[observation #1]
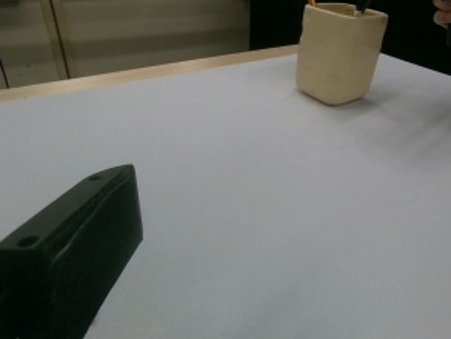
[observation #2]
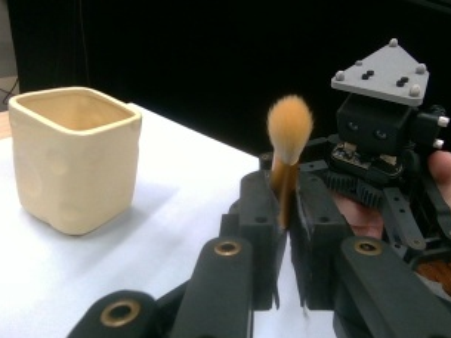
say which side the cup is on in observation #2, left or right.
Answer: left
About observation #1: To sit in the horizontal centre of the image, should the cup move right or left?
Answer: left
